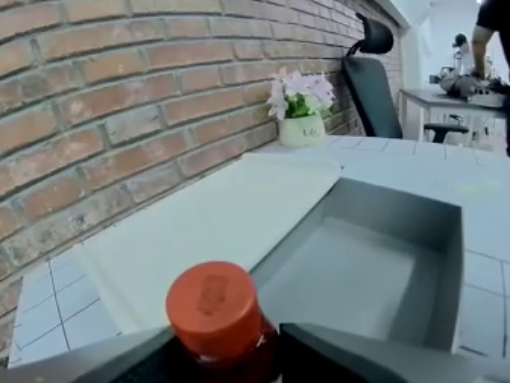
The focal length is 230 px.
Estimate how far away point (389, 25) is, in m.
1.42
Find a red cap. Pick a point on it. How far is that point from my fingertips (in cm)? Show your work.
Where the fingertips would meet: pixel (240, 318), depth ≈ 11.0 cm
Red cap: pixel (213, 301), depth ≈ 6.7 cm
Ahead = object depth - fingertip depth = 6.7 - 11.0 = -4.3 cm
Right of the fingertips ≈ -1.2 cm
Down from the fingertips ≈ -2.7 cm
Straight-line distance = √(ahead² + right² + down²) = √((-4.3)² + (-1.2)² + (-2.7)²) = 5.2 cm
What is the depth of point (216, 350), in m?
0.07
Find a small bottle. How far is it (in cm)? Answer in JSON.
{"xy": [223, 332], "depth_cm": 6.0}
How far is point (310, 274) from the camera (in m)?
0.20
